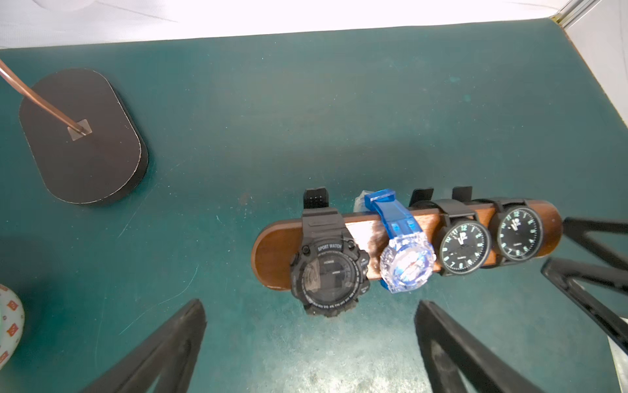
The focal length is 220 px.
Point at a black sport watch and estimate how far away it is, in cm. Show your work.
Location: (330, 272)
Opposite edges: (297, 252), (366, 252)
Size in pixels = 366 - 297 = 69 px
True size ≈ 4.3 cm
Distance from the camera = focal length * true size / size in pixels = 220 * 4.3 / 69 = 13.7 cm
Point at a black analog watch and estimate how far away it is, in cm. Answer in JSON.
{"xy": [464, 248], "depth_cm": 15.6}
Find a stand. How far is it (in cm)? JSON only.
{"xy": [275, 250], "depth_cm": 15.6}
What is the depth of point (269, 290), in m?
0.282
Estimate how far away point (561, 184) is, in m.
0.359
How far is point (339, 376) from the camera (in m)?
0.260
